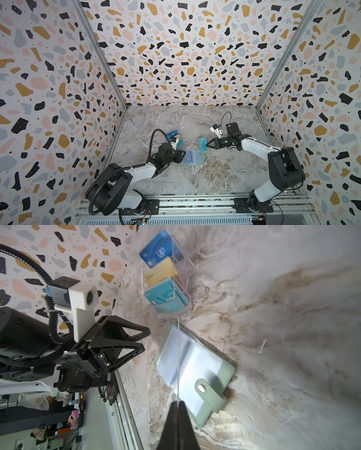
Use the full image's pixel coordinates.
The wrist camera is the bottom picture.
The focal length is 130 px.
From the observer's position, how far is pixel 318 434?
0.11 m

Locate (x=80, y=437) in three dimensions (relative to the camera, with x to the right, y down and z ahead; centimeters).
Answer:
(-51.4, 50.5, 66.7)

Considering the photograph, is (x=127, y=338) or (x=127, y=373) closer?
(x=127, y=338)

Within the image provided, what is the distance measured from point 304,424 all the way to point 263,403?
1.30 inches

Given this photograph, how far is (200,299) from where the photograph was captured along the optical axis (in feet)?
0.76

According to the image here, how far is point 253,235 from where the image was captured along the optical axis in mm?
179

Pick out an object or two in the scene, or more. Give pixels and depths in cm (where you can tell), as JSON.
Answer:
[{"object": "gold card", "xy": [160, 273], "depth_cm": 24.5}, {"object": "blue card", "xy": [156, 252], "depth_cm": 24.6}, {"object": "clear stand", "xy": [172, 315]}, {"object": "shelved teal card", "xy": [165, 300]}]

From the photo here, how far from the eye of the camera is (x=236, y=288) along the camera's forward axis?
0.607 feet

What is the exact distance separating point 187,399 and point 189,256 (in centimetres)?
26.4

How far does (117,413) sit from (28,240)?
638mm

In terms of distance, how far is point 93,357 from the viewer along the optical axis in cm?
20.4

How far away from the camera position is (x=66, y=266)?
522mm

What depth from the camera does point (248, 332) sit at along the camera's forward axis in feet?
0.54

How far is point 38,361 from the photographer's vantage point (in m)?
0.21

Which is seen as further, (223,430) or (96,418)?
(96,418)

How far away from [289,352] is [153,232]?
0.49 m

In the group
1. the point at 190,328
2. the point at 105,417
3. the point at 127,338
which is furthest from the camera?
the point at 105,417

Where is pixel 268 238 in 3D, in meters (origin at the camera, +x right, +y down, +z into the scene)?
(0.118, -0.118, 0.164)
